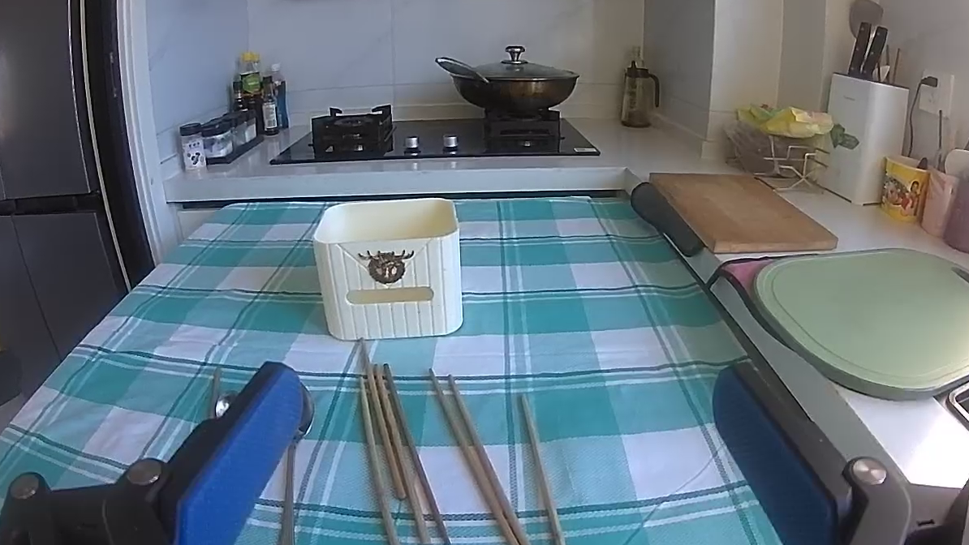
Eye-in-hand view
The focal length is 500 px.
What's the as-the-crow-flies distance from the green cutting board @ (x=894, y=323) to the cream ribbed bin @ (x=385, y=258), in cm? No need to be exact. 57 cm.
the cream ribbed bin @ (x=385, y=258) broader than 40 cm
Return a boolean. False
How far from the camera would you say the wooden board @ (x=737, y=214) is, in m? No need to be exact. 0.71 m.
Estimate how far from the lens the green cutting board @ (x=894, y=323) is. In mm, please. 418 mm.
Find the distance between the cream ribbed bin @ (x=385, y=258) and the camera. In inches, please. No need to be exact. 20 in.
